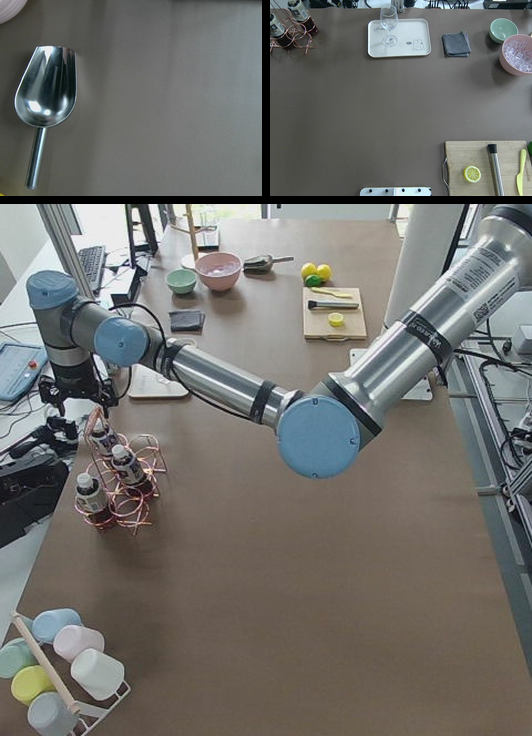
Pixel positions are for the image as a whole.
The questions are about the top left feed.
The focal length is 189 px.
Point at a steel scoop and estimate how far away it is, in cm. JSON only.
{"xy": [46, 86], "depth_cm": 32.9}
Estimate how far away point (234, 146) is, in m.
0.357
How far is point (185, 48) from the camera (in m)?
0.358
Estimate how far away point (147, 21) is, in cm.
35.7
